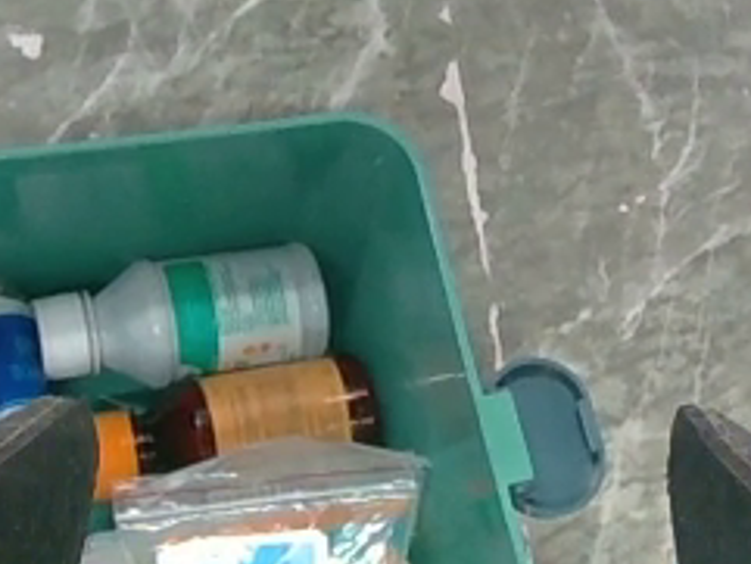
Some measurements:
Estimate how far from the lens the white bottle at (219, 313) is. About 16.6 inches from the camera.
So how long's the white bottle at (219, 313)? I'd put the white bottle at (219, 313) at 3.9 inches.
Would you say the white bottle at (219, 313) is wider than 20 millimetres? Yep.
